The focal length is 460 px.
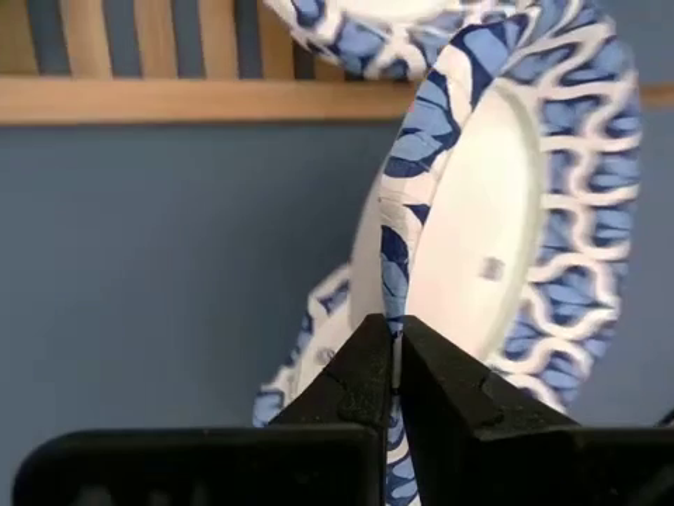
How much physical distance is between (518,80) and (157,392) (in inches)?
8.80

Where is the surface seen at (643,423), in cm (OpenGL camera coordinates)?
(31.5, -17.5, -45.1)

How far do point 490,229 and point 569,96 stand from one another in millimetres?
59

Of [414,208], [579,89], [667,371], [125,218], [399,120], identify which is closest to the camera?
[414,208]

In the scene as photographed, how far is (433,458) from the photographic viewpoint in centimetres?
7.4

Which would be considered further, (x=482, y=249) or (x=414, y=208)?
(x=482, y=249)

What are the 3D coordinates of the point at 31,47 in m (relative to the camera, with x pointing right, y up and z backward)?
(-0.123, 0.083, -0.187)

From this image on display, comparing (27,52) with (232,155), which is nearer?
(27,52)

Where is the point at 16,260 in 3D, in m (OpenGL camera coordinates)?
(-0.139, -0.003, -0.200)

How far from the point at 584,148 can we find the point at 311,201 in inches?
5.34

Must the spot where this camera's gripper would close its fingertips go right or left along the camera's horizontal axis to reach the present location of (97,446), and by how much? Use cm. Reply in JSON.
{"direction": "left", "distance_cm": 3.2}

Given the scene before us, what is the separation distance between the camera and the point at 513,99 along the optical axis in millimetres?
171

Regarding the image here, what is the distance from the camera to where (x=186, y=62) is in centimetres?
21.1

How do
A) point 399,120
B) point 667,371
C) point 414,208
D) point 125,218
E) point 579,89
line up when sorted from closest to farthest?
point 414,208
point 579,89
point 125,218
point 399,120
point 667,371

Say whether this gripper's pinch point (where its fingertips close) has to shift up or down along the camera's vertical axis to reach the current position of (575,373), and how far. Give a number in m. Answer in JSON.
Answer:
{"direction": "down", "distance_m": 0.029}

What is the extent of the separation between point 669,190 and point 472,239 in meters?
0.32

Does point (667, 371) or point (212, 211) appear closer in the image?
point (212, 211)

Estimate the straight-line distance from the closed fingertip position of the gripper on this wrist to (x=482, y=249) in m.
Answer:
0.09

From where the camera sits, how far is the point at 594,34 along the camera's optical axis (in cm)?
15.4

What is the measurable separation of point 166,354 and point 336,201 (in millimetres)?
122

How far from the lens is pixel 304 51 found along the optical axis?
0.756ft

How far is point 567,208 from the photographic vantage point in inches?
7.48

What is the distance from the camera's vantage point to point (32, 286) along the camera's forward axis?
205 millimetres

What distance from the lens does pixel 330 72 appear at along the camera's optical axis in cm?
23.5

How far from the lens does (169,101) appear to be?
205mm

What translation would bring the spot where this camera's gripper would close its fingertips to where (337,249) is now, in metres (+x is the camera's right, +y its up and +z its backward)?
(-0.013, 0.022, -0.155)

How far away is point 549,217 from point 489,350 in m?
0.06
